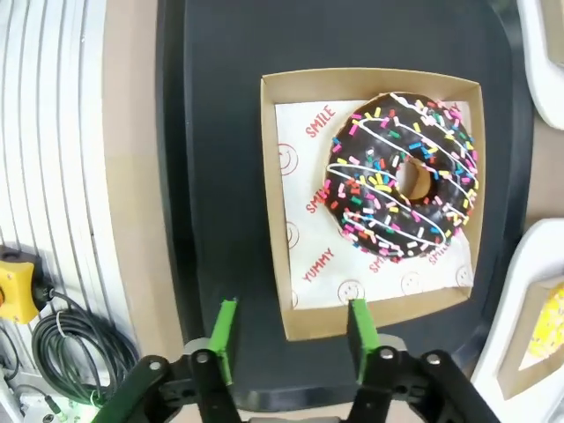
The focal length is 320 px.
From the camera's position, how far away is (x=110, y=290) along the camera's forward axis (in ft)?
1.053

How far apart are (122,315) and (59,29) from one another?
33.2 cm

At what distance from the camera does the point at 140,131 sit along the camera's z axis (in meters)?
0.162

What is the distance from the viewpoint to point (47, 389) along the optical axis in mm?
330

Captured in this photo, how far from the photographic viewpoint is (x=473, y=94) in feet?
0.494

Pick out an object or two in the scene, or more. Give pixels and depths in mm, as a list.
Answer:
- cardboard holder (317,325): 181 mm
- black tray (221,132): 162 mm

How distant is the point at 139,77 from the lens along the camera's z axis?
154 millimetres

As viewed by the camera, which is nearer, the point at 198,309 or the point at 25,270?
the point at 198,309

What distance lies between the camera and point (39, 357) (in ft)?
1.017

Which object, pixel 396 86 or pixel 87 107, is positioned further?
pixel 87 107

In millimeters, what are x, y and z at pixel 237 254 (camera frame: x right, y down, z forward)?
(-22, 19, 181)

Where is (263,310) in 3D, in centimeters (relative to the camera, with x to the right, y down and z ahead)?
(-0.8, 5.4, 19.0)

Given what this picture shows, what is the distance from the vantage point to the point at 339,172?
0.488ft

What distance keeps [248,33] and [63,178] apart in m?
0.259

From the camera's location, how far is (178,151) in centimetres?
16.4

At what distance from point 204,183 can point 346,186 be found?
0.245ft

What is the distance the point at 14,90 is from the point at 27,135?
6.2cm
